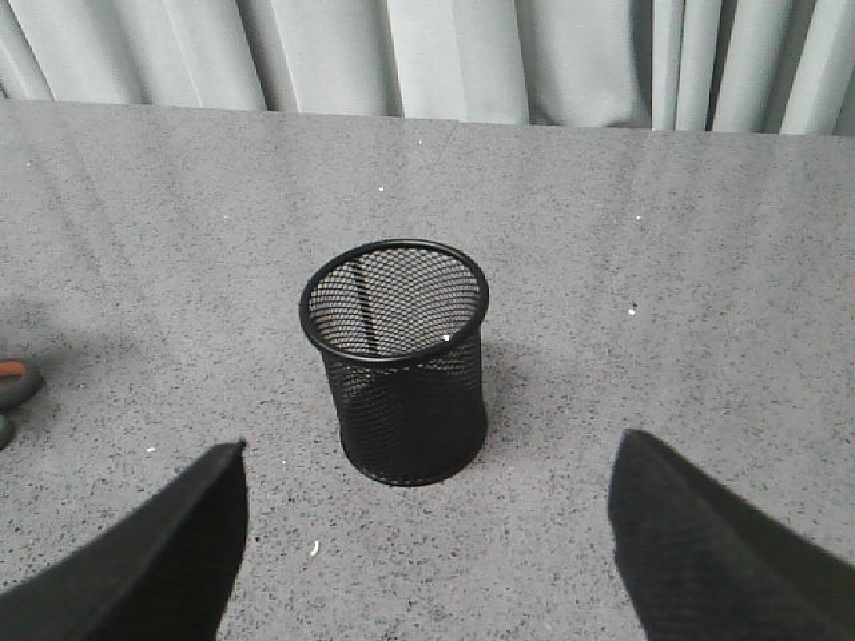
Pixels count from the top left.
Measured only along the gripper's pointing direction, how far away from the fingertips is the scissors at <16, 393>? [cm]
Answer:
26.3 cm
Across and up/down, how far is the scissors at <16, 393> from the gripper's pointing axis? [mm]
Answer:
left 250 mm; down 120 mm
